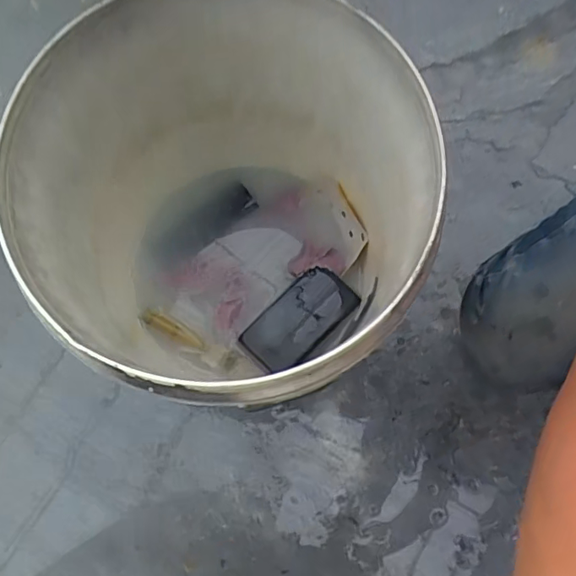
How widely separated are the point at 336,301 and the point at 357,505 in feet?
0.817

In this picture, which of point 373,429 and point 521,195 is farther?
point 521,195

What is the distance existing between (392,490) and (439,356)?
0.176 m

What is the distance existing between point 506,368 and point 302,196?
11.75 inches

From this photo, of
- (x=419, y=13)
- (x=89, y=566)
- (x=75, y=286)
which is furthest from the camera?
(x=419, y=13)

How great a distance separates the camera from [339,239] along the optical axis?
2.093ft

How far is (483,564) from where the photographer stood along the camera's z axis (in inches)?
24.98

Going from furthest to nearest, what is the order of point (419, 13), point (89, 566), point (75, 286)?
point (419, 13) → point (89, 566) → point (75, 286)

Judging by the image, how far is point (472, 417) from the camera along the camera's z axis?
67.9 cm

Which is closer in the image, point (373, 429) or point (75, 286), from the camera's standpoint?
point (75, 286)

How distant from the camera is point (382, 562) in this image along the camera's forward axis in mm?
635

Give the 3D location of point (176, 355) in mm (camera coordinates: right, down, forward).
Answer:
(-125, 75, 603)

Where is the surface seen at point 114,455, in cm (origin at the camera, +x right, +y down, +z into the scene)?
(-20.7, 20.0, 64.6)

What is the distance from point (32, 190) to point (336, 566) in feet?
1.712

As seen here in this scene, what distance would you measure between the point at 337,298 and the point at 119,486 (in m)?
0.345

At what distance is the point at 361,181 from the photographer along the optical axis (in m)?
0.540

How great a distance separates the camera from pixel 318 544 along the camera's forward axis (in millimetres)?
639

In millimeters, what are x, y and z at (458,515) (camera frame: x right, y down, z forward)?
(204, 273, 649)

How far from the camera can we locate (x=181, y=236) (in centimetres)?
65.7

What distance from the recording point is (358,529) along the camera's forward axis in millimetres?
642

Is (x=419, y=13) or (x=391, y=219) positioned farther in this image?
(x=419, y=13)

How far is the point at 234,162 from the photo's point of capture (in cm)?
63.4

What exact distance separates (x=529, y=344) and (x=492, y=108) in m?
0.444
